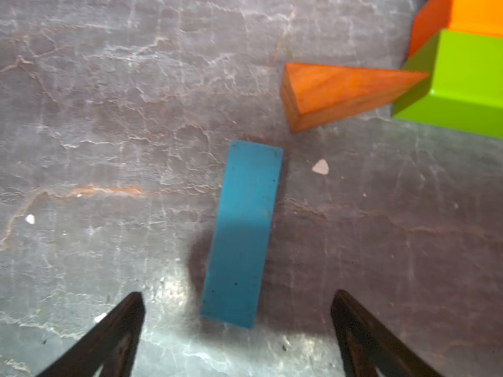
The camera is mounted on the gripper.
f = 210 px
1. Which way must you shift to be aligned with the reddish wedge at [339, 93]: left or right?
My answer: right.
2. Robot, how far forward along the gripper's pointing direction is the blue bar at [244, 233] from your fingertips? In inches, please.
Still 1.1 in.
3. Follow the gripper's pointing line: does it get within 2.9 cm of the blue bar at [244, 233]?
Yep.
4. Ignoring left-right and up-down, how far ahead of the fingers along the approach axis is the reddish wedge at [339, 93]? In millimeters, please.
43 mm forward.
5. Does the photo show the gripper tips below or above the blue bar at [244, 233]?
The gripper tips appear below the blue bar at [244, 233] in the photo.
